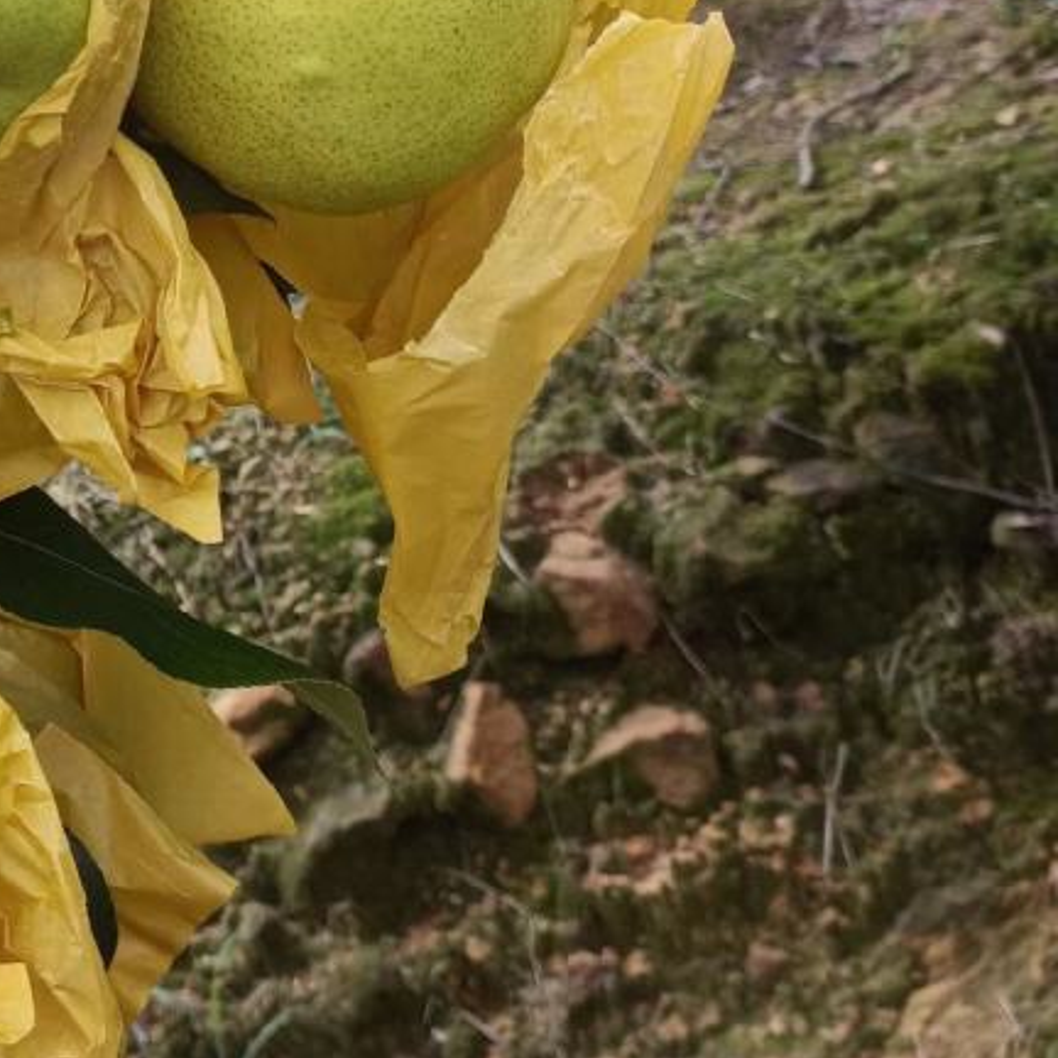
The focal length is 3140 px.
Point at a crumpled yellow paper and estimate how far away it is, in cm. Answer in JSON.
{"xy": [491, 273], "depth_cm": 59.7}
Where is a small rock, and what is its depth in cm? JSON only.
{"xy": [493, 753], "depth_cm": 106.3}
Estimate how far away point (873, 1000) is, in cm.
99.1
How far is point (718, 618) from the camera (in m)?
1.077
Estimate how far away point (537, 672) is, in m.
1.094
